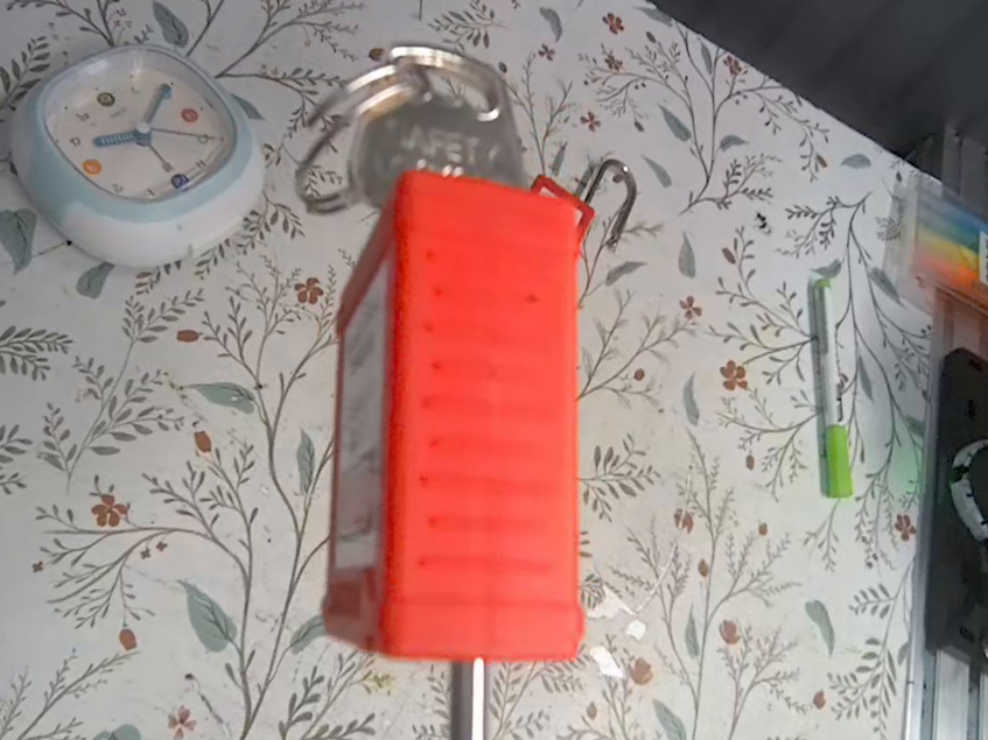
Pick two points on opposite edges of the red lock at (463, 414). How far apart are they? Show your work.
Actual size: about 4.4 cm
Opposite edges: (451, 657), (476, 179)
Size in the image = sqrt((476 - 451)^2 + (657 - 179)^2) = 479 px
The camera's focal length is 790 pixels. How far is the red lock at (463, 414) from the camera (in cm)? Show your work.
Depth = focal length * actual size / size in the image = 790 * 4.4 / 479 = 7.3 cm
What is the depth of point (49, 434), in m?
0.335
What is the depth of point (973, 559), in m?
0.459
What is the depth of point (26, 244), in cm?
36.2
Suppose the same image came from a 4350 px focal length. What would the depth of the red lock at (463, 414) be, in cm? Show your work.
Depth = focal length * actual size / size in the image = 4350 * 4.4 / 479 = 40.0 cm
